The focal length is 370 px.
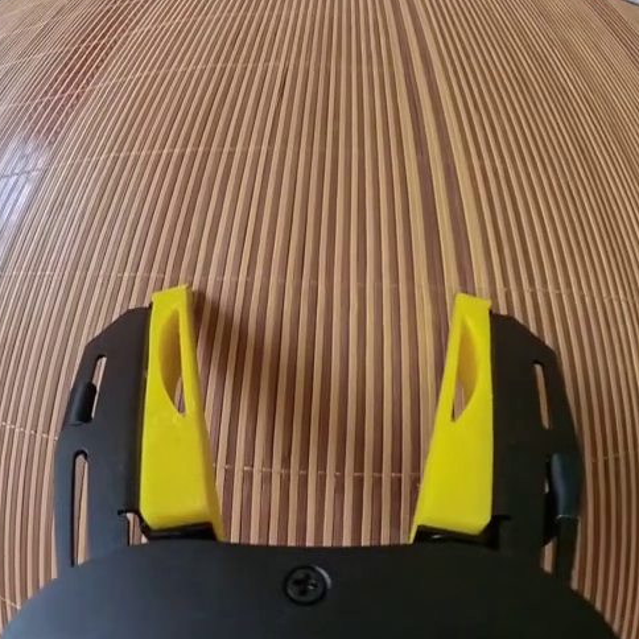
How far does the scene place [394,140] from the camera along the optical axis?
8.60 inches

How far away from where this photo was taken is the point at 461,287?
185 mm

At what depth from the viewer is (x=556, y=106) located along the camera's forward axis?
0.803 ft

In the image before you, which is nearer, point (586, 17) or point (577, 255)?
point (577, 255)

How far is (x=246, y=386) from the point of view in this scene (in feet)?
0.546

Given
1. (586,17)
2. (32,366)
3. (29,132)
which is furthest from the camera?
(586,17)

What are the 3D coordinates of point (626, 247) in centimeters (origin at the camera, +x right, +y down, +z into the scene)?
(21.0, -4.6, 19.9)

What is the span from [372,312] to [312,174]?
0.299 ft

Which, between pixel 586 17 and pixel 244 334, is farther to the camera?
pixel 586 17

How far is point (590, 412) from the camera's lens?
0.532 feet

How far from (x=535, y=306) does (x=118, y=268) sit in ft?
0.752

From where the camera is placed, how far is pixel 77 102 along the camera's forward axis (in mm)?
243

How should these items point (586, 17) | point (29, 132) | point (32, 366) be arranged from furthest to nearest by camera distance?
point (586, 17), point (29, 132), point (32, 366)

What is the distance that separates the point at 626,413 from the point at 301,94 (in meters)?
0.289

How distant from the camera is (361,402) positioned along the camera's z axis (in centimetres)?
16.5

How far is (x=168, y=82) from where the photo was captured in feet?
0.794

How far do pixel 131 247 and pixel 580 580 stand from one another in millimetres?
297

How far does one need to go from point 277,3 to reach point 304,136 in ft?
0.684

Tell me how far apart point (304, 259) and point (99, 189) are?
0.146 metres

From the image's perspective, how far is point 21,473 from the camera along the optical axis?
150 millimetres

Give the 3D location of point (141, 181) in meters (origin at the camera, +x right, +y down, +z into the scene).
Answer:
(-0.112, -0.085, 0.208)

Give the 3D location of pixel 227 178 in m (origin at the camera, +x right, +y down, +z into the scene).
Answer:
(-0.055, -0.083, 0.207)

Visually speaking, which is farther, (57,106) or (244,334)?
(57,106)
